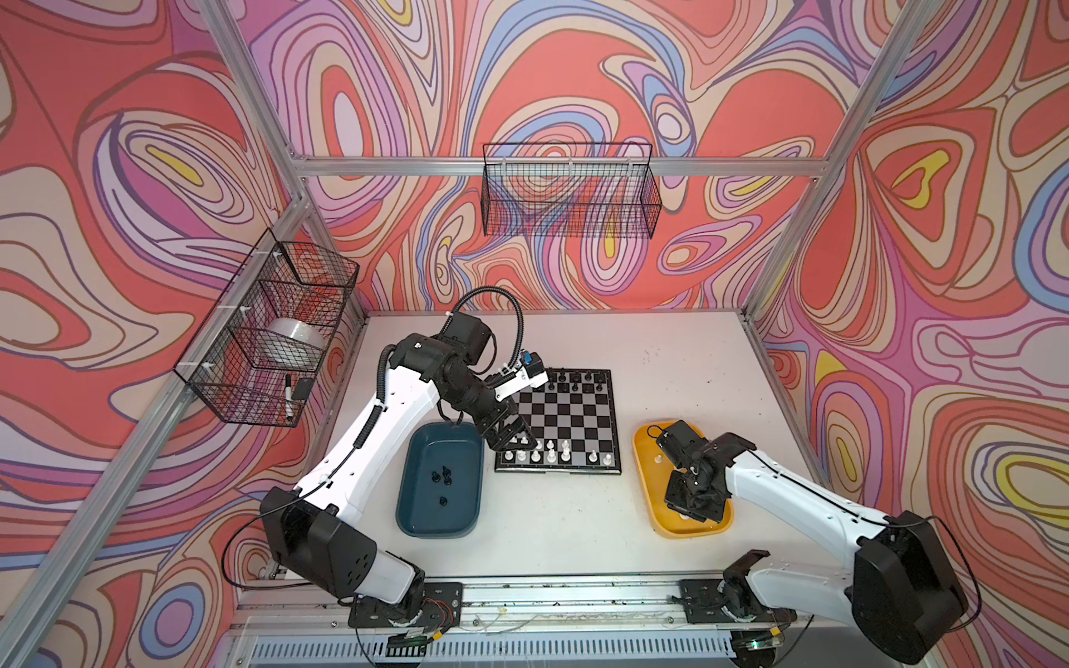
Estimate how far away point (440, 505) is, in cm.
86.3
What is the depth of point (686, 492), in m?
0.725
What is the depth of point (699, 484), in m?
0.647
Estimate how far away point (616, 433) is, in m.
0.969
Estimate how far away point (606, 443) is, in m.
0.945
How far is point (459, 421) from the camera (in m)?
0.656
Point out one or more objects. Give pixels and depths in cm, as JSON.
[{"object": "teal plastic tray", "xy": [439, 494], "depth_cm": 88.7}, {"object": "black pieces in teal tray", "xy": [445, 477], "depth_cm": 89.0}]
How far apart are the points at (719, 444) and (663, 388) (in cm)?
44.2
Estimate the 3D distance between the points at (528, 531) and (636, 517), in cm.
22.8
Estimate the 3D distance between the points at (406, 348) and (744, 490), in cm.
50.3
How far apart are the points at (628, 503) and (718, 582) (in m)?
0.212
